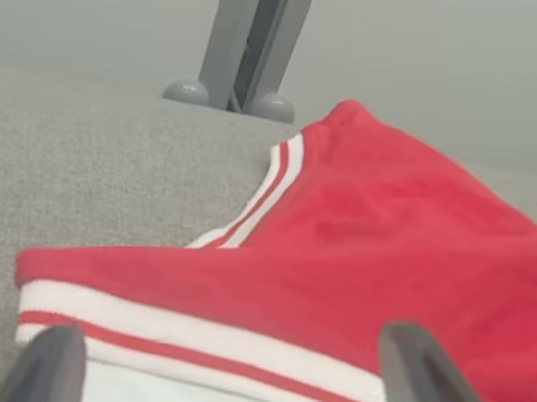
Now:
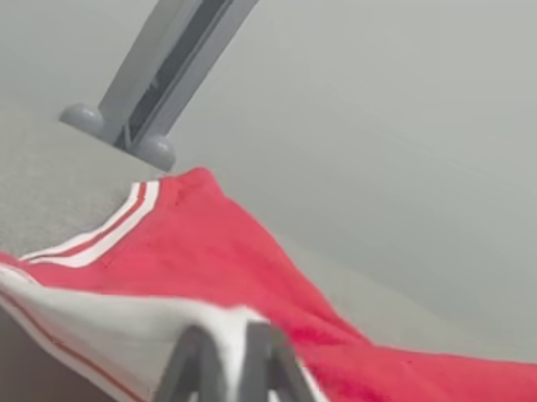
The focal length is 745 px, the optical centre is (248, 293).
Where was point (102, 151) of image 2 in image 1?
[221, 120]
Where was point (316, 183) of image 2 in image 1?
[459, 97]
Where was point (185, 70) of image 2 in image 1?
[283, 10]
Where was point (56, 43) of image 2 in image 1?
[139, 21]
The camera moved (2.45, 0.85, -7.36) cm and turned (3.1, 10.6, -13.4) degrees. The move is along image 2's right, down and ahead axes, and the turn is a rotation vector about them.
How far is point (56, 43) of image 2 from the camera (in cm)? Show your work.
Match in image 1: (139, 21)
Lens distortion: small
With the camera's turn undone = (139, 21) rotated by (-3.1, -10.6, 13.4) degrees = (62, 22)
Disparity in y = 22 - 43 = -21 px
Pixels from centre = 22 - 293 = -271 px
Depth = (focal length * move down - pixels from centre * move ahead) / disparity = (745 * 0.85 - (-271) * (-7.36)) / (-21) = (633.25 - 1994.56) / (-21) = -1361.31 / (-21) = 64.8 cm
